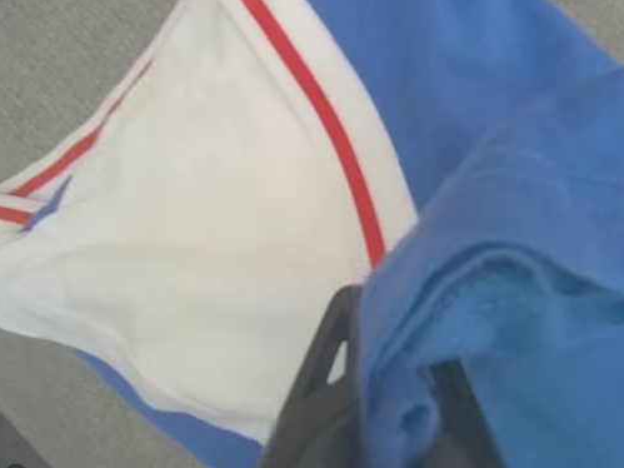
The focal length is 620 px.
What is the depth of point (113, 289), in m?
0.182
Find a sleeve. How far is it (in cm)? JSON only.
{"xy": [181, 262], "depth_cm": 18.0}
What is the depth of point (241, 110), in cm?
17.7
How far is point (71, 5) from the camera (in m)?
0.195
